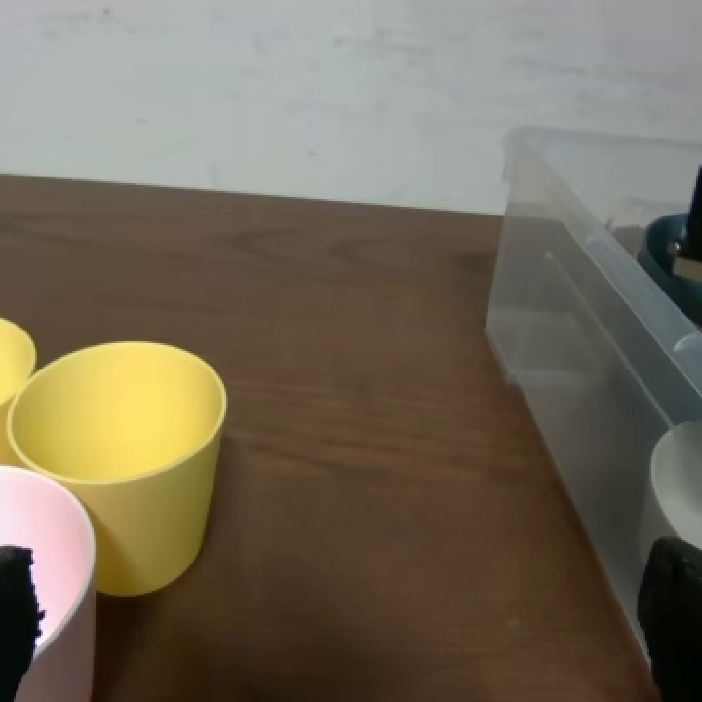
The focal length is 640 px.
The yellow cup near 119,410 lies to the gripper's left.
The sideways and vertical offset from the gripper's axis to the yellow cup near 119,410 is 8.9 cm left and 7.1 cm down.
